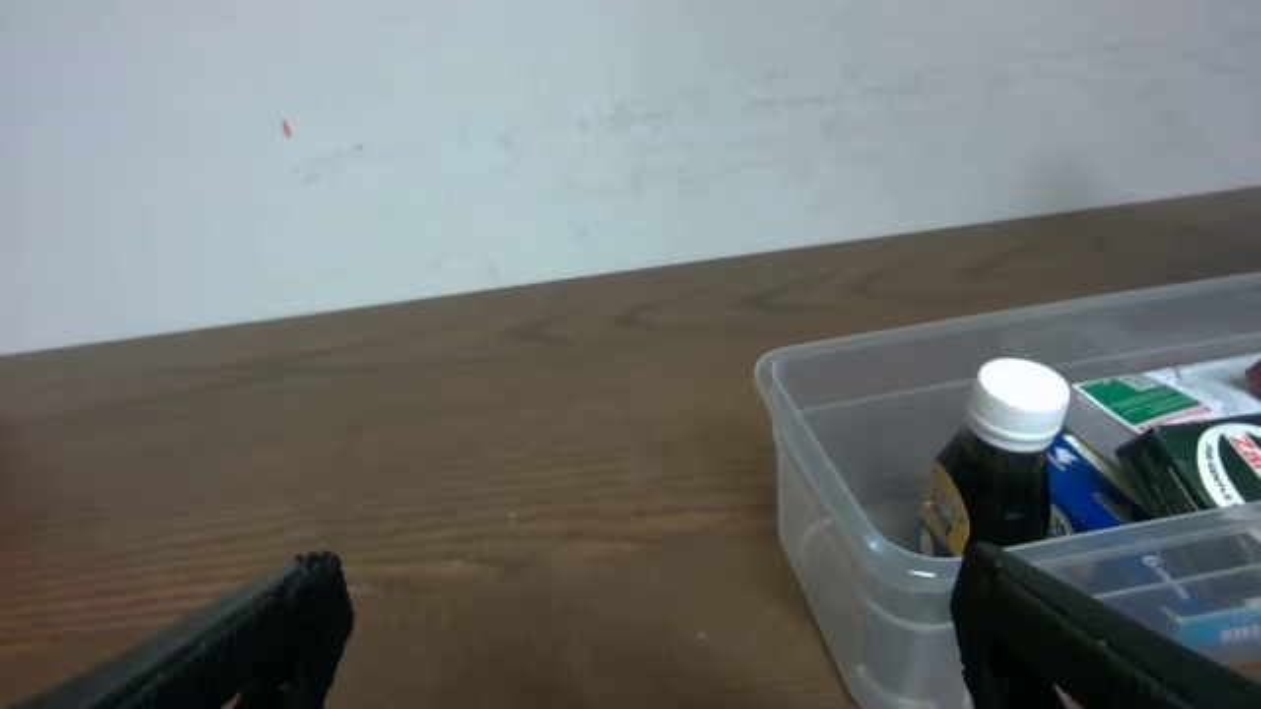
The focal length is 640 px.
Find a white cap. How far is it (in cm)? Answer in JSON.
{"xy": [1017, 402], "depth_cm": 21.2}
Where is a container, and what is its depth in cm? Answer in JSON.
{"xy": [863, 392], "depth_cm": 29.7}
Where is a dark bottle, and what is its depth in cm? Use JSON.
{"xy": [988, 499], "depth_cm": 22.8}
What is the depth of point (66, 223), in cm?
54.0
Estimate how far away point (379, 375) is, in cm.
49.3
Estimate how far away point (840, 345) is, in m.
0.286
